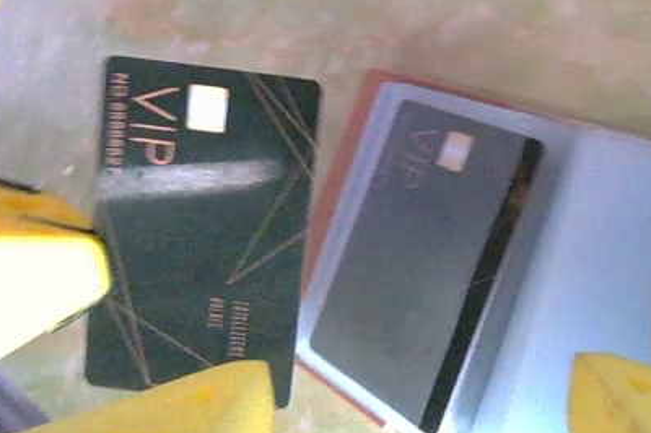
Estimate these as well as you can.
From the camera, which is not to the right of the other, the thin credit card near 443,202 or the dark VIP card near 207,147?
The dark VIP card
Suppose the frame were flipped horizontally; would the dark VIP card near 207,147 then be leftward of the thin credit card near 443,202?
No
